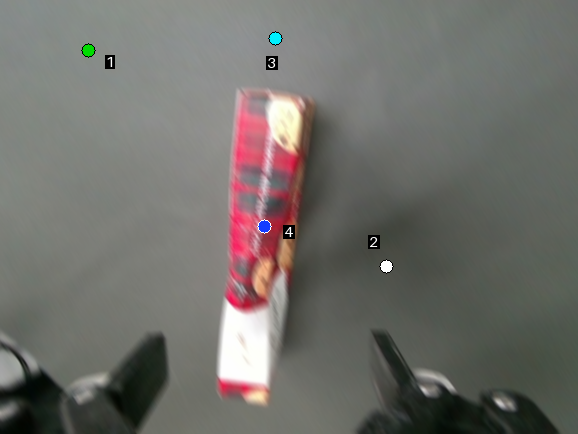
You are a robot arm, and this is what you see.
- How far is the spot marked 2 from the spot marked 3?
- 232 millimeters.
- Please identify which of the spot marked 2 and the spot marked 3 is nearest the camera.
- The spot marked 3.
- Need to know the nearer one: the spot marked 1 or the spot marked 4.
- The spot marked 4.
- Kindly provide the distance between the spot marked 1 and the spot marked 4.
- 228 millimeters.
